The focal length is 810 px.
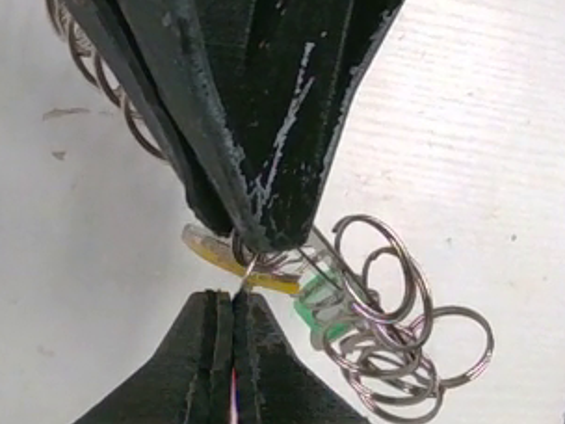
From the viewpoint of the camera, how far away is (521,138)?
342mm

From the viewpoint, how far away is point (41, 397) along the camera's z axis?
12.53 inches

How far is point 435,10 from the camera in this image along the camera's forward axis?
1.074 ft

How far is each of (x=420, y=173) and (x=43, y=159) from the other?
5.95 inches

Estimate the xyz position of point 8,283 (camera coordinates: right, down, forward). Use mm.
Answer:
(-107, 28, 310)

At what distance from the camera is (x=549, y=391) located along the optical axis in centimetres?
36.0

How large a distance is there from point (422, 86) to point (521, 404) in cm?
14.6

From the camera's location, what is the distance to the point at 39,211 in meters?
0.308

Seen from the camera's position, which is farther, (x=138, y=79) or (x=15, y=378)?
(x=15, y=378)

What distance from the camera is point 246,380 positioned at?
0.100 metres

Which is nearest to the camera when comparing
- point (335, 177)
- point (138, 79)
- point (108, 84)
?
point (138, 79)

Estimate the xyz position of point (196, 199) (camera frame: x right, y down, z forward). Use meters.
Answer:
(-0.014, -0.002, 0.127)

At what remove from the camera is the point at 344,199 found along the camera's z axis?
33.1cm

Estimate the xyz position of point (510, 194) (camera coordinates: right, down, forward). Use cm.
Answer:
(9.5, -0.7, 34.4)

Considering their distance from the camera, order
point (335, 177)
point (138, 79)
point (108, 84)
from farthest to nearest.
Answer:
1. point (335, 177)
2. point (108, 84)
3. point (138, 79)

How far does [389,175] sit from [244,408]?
0.249 m

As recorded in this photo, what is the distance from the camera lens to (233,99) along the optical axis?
0.113 meters

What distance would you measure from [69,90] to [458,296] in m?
0.180

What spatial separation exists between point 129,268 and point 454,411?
15.3 cm

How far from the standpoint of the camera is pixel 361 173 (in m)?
0.331
